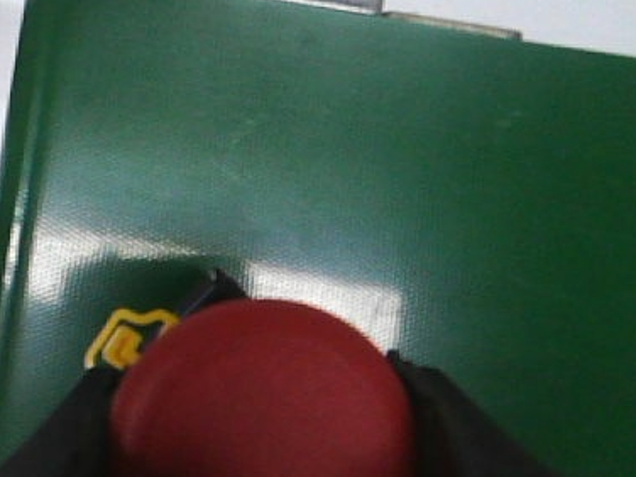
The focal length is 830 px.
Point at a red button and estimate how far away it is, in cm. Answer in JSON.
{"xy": [263, 444], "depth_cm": 10.4}
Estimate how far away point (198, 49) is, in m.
0.180
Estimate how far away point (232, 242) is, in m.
0.178
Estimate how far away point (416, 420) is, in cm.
11.3
